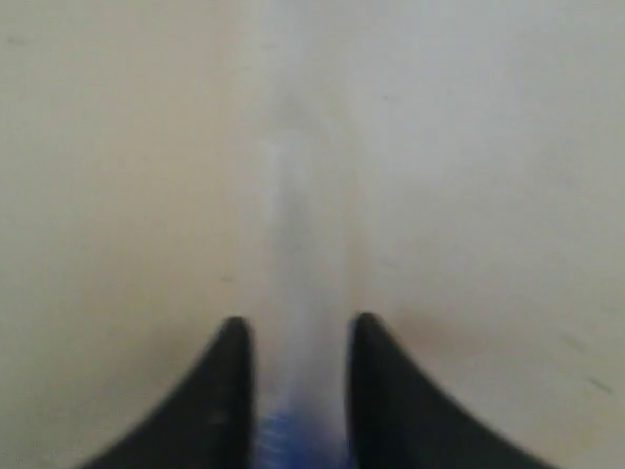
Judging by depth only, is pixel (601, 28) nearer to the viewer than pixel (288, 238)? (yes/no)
Yes

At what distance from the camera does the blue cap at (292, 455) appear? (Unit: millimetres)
123 millimeters

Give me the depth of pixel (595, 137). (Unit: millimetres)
105 millimeters

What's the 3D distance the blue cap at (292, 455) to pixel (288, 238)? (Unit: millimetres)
50 millimeters

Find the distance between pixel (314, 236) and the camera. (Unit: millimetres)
120 millimeters

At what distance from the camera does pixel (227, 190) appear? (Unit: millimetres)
126 millimeters

